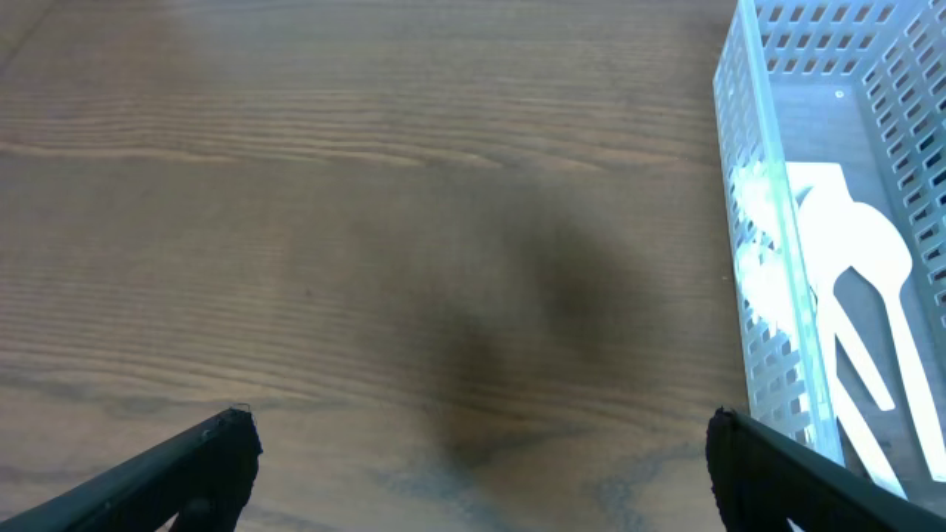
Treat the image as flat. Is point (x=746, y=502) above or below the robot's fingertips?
Below
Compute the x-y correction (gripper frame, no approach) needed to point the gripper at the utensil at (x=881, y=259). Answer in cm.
Right: 25 centimeters, down: 5 centimeters
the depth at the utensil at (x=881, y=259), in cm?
Roughly 29 centimeters
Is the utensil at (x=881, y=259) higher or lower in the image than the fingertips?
Higher
